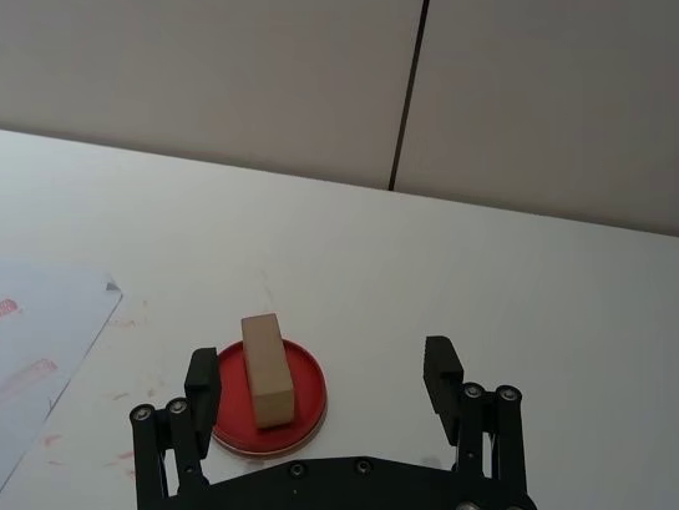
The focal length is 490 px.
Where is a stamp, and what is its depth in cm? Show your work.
Pixel: (267, 368)
Edges: (259, 316), (278, 425)
Span in pixels = √((278 - 259)² + (425 - 316)²) = 111 px
True span ≈ 5.3 cm
Depth = focal length × true span / span in pixels = 490 × 5.3 / 111 = 23.4 cm
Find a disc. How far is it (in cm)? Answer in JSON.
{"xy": [305, 388], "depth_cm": 26.1}
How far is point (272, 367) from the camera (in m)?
0.229
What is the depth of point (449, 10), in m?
0.325
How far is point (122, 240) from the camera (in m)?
0.353
